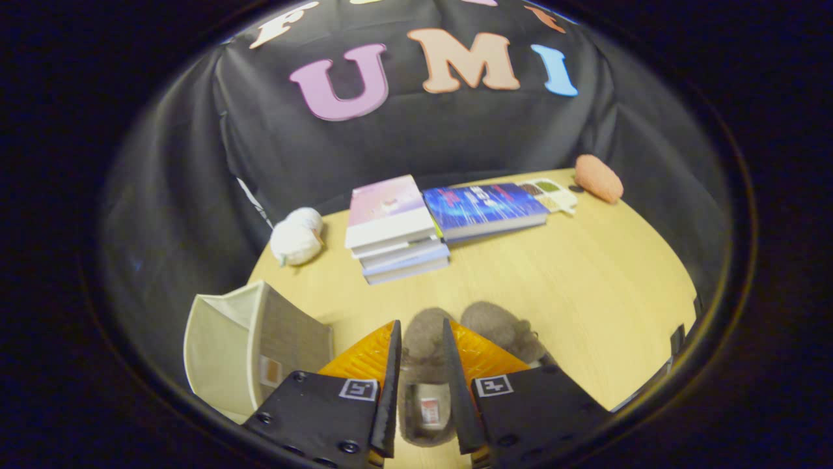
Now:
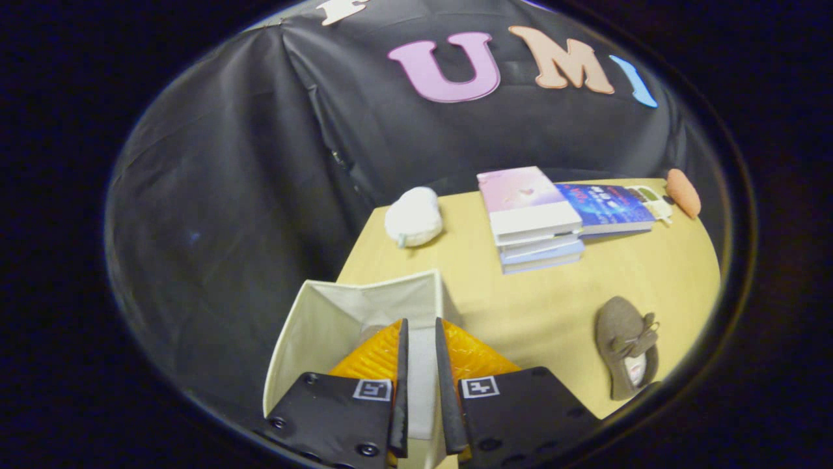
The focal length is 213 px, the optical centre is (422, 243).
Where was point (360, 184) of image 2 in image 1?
[263, 206]
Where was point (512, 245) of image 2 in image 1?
[368, 256]
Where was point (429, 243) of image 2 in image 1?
[311, 261]
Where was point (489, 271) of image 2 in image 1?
[357, 283]
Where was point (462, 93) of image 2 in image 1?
[351, 109]
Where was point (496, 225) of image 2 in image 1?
[350, 238]
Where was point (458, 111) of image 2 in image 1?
[349, 127]
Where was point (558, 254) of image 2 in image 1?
[420, 261]
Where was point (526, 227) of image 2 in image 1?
[375, 238]
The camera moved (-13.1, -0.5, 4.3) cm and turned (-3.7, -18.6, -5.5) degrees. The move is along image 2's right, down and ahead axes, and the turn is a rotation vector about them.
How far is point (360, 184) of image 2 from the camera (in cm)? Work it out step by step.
Same point in image 1: (263, 206)
Lens distortion: too large to triangulate
Depth: about 75.9 cm
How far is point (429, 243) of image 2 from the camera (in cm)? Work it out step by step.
Same point in image 1: (311, 261)
Lens distortion: too large to triangulate
Depth: about 51.3 cm
